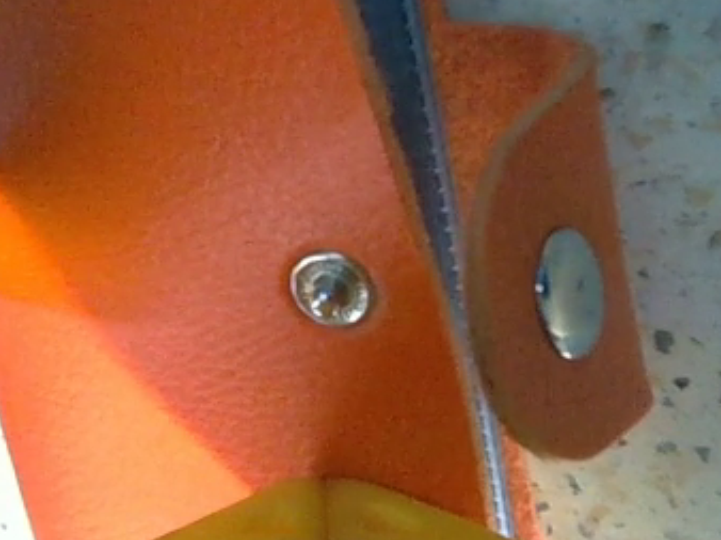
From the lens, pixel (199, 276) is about 8.4 cm away.
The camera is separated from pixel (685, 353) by 8.5 cm.
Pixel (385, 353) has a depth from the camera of 8.0 cm.
